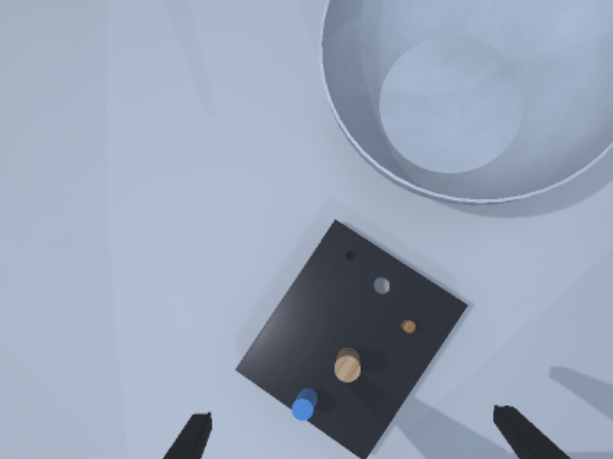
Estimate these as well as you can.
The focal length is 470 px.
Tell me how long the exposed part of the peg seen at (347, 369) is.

About 1.6 in.

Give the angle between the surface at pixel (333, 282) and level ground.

About 0 deg.

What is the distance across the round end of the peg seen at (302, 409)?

About 0.4 in.

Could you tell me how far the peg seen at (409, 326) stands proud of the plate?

About 0.5 in.

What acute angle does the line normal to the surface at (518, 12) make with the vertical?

About 57 deg.

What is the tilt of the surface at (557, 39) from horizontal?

About 60 deg.

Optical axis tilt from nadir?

About 10 deg.

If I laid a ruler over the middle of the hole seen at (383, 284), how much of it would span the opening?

About 0.4 in.

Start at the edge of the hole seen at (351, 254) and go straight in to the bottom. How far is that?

About 0.2 in.

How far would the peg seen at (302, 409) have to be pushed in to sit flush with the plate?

About 1.1 in.

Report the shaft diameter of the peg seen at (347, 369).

About 0.5 in.

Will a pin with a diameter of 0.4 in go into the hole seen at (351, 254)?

No.

